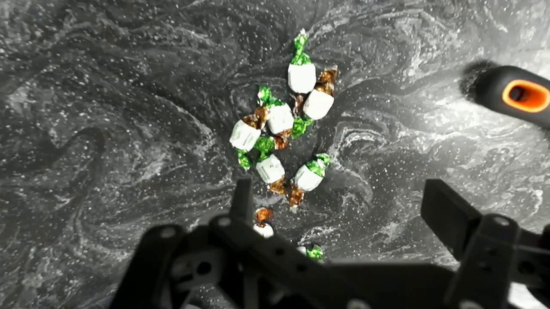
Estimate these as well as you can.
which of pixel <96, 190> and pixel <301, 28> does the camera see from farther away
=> pixel <96, 190>
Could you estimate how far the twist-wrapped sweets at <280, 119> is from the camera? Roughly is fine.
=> approx. 248 millimeters
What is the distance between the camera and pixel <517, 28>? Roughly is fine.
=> approx. 250 millimeters
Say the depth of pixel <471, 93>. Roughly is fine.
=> approx. 269 millimeters
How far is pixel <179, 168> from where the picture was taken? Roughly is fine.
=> approx. 272 millimeters
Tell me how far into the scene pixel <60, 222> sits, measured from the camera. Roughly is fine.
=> approx. 282 millimeters
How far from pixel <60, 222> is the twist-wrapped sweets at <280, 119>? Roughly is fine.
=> approx. 218 millimeters
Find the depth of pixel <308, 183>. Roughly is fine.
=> approx. 271 millimeters
